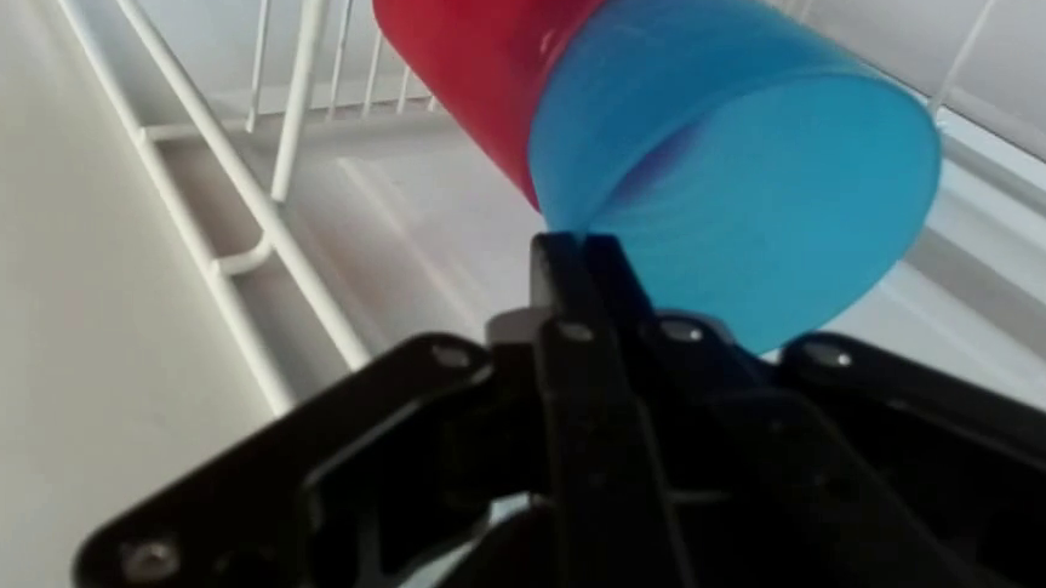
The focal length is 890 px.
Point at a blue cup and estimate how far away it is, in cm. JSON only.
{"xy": [652, 148], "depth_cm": 15.4}
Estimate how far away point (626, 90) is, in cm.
15.9
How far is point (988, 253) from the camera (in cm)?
31.3
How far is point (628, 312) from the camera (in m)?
0.138
